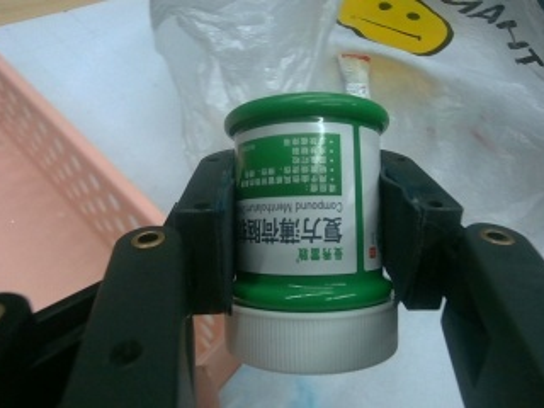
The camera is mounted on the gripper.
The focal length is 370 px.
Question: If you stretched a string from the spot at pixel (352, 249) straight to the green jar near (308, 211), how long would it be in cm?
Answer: 1.4 centimetres

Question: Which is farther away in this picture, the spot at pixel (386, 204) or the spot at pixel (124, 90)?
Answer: The spot at pixel (124, 90)

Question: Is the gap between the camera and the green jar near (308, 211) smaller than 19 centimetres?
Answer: Yes

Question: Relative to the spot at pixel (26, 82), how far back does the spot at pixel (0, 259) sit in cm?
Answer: 3.1 centimetres

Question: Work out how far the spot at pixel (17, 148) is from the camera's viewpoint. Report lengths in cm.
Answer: 25.3 centimetres

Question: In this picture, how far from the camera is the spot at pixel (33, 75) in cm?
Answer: 30.8 centimetres

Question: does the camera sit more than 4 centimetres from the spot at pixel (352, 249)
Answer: Yes

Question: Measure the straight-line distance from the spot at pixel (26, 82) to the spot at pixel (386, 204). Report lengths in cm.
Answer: 17.6 centimetres

